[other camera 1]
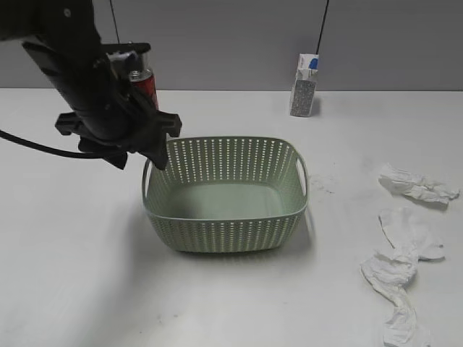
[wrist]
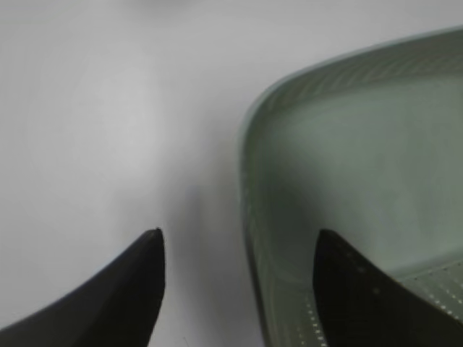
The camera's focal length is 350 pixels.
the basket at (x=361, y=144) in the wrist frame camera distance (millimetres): 227
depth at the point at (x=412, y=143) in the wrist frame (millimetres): 230
